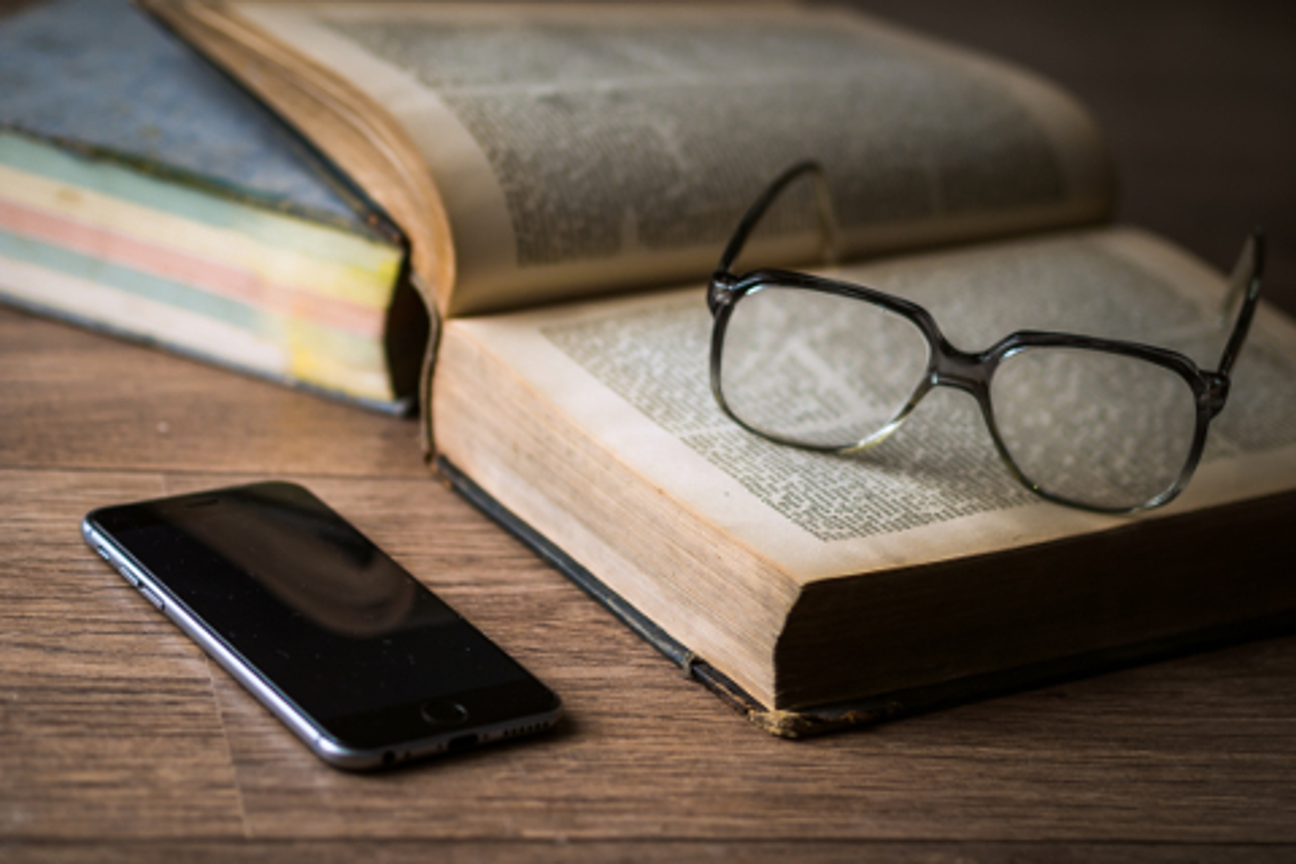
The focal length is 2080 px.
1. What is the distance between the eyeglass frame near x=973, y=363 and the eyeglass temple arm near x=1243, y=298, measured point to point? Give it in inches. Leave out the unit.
5.3
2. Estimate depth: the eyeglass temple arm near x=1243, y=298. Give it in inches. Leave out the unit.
24.7
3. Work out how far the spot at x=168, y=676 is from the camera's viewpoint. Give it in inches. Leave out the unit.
18.4
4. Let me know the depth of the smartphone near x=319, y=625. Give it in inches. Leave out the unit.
18.7
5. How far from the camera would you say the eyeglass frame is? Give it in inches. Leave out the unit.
21.0
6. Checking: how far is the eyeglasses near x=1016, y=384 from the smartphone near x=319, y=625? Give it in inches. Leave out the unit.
8.1
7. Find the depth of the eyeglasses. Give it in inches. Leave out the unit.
22.4
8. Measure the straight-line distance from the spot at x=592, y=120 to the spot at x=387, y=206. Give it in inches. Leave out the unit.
2.7
